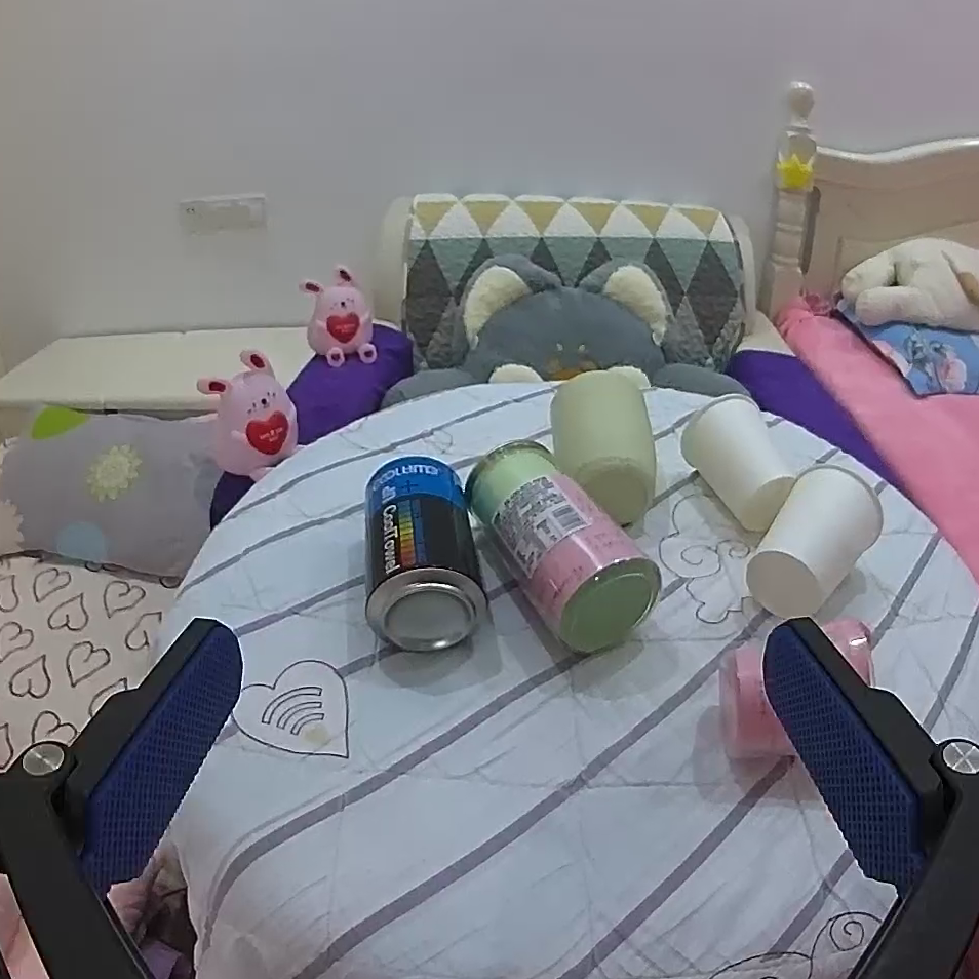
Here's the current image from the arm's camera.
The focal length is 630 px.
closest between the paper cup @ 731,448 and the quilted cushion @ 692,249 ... paper cup
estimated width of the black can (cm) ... 5.9
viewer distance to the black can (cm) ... 31.8
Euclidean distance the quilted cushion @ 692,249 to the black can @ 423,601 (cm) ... 105.1
